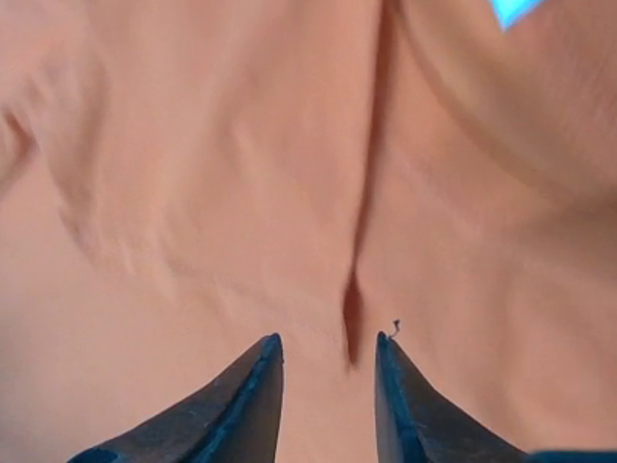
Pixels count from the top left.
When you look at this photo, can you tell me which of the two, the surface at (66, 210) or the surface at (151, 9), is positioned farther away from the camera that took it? surface at (66, 210)
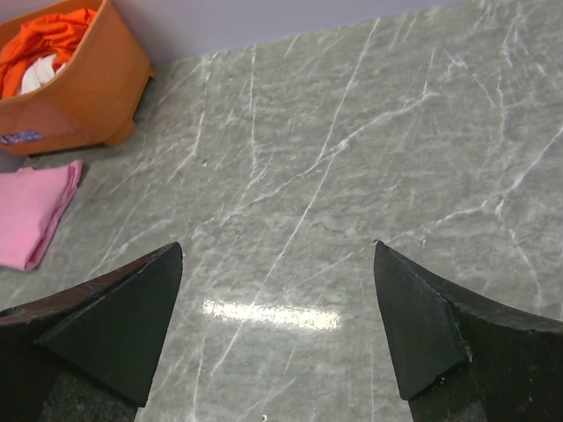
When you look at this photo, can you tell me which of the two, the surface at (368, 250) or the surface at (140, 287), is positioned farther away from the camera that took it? surface at (368, 250)
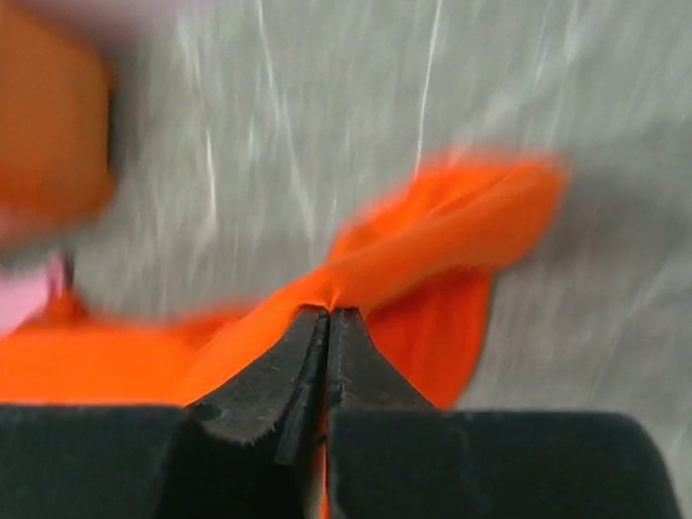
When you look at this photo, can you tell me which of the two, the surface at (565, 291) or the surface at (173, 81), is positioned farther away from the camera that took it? surface at (173, 81)
